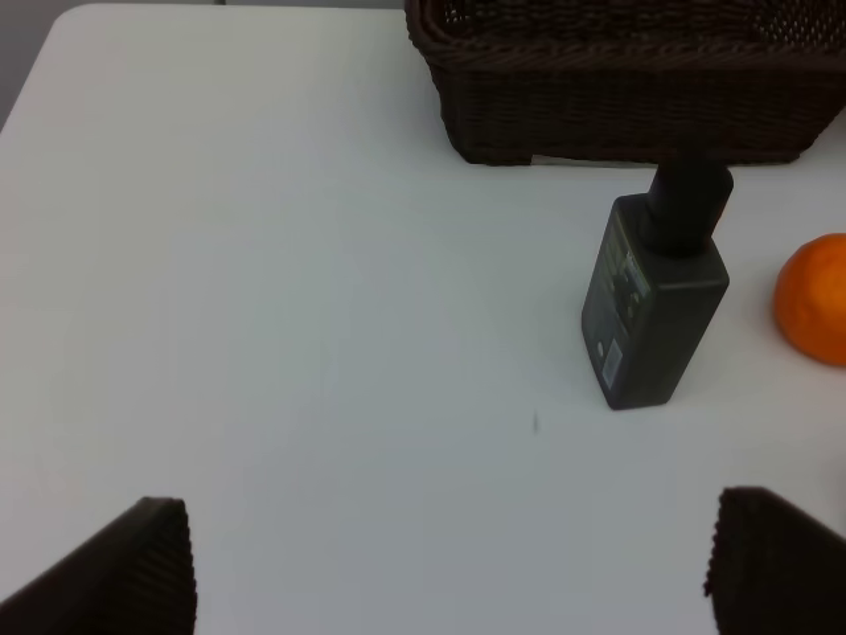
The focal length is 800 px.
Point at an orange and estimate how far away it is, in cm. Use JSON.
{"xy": [817, 298], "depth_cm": 43.4}
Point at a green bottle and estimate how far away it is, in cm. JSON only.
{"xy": [654, 300], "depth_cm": 35.9}
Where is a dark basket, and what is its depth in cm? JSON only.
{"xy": [621, 81], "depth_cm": 47.3}
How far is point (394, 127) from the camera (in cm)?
58.8
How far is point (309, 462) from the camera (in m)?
0.41
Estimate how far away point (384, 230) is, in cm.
52.0
